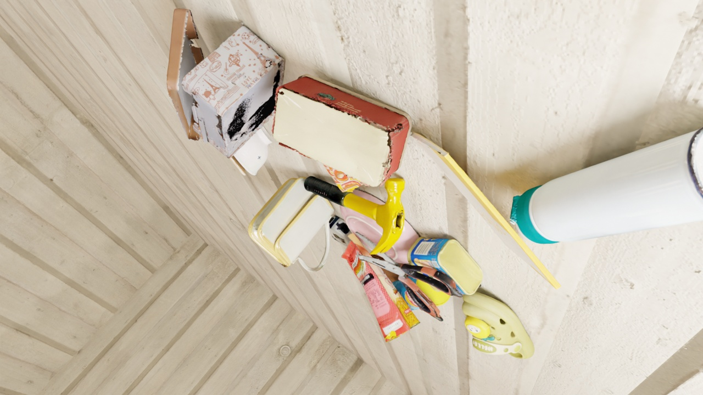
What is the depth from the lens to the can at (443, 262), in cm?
83.1
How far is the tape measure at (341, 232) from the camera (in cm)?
110.3
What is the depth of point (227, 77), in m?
0.685
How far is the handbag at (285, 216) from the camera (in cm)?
103.7
